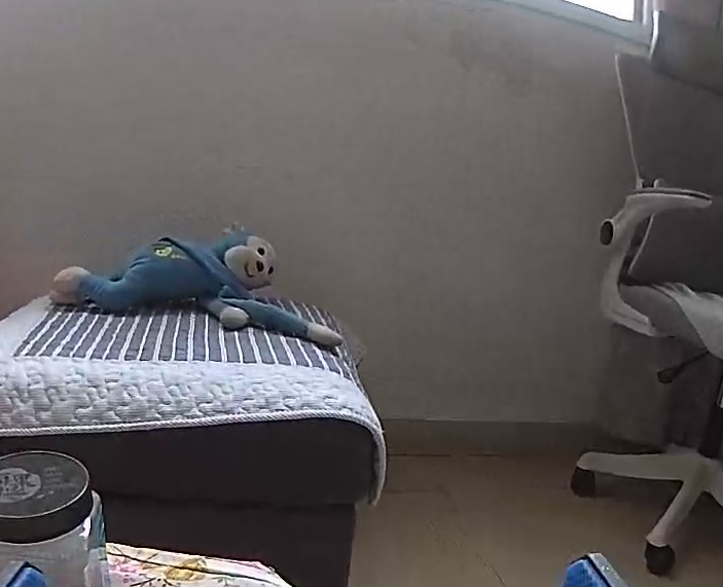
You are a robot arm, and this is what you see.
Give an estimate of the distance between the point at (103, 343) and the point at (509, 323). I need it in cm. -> 94.1 cm.
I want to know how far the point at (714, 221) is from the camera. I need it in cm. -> 121.2 cm.
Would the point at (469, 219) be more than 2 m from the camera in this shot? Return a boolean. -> False
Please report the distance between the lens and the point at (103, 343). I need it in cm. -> 78.4 cm.
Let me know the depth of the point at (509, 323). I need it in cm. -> 143.7 cm.
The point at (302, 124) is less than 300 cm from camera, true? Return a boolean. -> True
